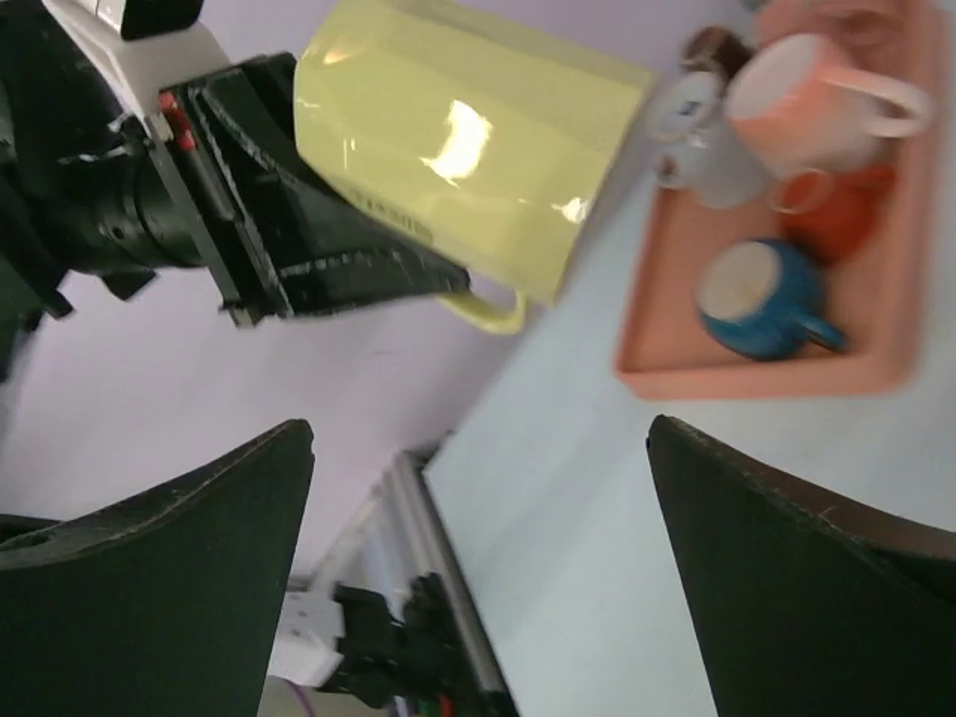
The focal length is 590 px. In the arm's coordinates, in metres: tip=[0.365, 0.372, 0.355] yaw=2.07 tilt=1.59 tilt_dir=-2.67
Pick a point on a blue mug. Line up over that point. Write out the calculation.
Blue mug: pixel (762, 299)
Spot straight below the gripper: (922, 645)
Offset right in the image ≈ 0.018 m, ignoring height (the point only appears left of the landing spot because of the viewpoint)
Offset up in the image ≈ 0.207 m
Image right, in the arm's axes = (cos(yaw), sin(yaw)) = (cos(2.07), sin(2.07)) = (-0.479, 0.878)
Image up, in the arm's axes = (-sin(yaw), cos(yaw)) = (-0.878, -0.479)
Move = offset right × image right + offset up × image up = 0.018 × (-0.479, 0.878) + 0.207 × (-0.878, -0.479) = (-0.190, -0.083) m
Goal = tip + move = (0.365, 0.372) + (-0.190, -0.083) = (0.175, 0.289) m
Length of the move = √((-0.190)² + (-0.083)²) = 0.207 m
Already lined up (within 0.02 m)? 0.207 ≥ 0.02, so no
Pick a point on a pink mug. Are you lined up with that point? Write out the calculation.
Pink mug: pixel (814, 97)
Spot straight below the gripper: (922, 645)
Offset right in the image ≈ 0.113 m, ignoring height (the point only appears left of the landing spot because of the viewpoint)
Offset up in the image ≈ 0.319 m
Image right, in the arm's axes = (cos(yaw), sin(yaw)) = (cos(2.07), sin(2.07)) = (-0.479, 0.878)
Image up, in the arm's axes = (-sin(yaw), cos(yaw)) = (-0.878, -0.479)
Move = offset right × image right + offset up × image up = 0.113 × (-0.479, 0.878) + 0.319 × (-0.878, -0.479) = (-0.334, -0.054) m
Goal = tip + move = (0.365, 0.372) + (-0.334, -0.054) = (0.031, 0.318) m
Length of the move = √((-0.334)² + (-0.054)²) = 0.338 m
Lined up (within 0.02 m)? 0.338 ≥ 0.02, so no
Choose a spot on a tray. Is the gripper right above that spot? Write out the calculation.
Tray: pixel (882, 321)
Spot straight below the gripper: (922, 645)
Offset right in the image ≈ 0.070 m, ignoring height (the point only appears left of the landing spot because of the viewpoint)
Offset up in the image ≈ 0.176 m
Image right, in the arm's axes = (cos(yaw), sin(yaw)) = (cos(2.07), sin(2.07)) = (-0.479, 0.878)
Image up, in the arm's axes = (-sin(yaw), cos(yaw)) = (-0.878, -0.479)
Move = offset right × image right + offset up × image up = 0.070 × (-0.479, 0.878) + 0.176 × (-0.878, -0.479) = (-0.188, -0.023) m
Goal = tip + move = (0.365, 0.372) + (-0.188, -0.023) = (0.177, 0.349) m
Length of the move = √((-0.188)² + (-0.023)²) = 0.189 m
Lined up (within 0.02 m)? 0.189 ≥ 0.02, so no
